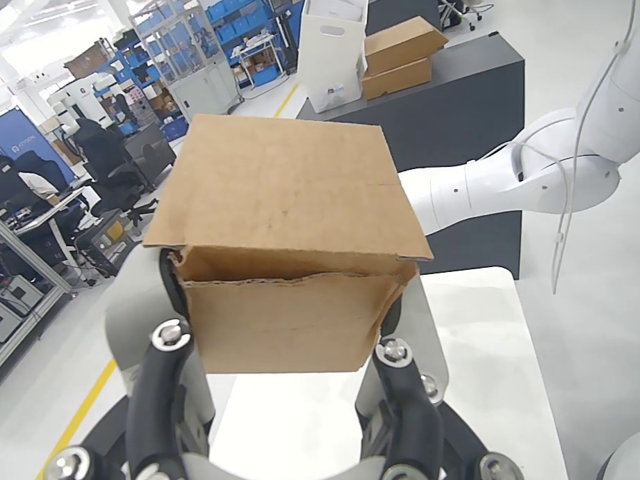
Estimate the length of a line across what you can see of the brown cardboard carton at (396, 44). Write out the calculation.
Real span: about 21.4 cm
Edges: (366, 56), (438, 30)
Apparent span = sqrt((438 - 366)^2 + (56 - 30)^2) = 77 px
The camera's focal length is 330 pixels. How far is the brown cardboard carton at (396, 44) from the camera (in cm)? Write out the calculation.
Depth = focal length * real span / apparent span = 330 * 21.4 / 77 = 91.7 cm
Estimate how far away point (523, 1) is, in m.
4.183
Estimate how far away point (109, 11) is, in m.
6.091
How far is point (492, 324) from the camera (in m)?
0.616
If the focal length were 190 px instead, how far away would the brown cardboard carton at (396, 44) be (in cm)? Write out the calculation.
Depth = focal length * real span / apparent span = 190 * 21.4 / 77 = 52.8 cm
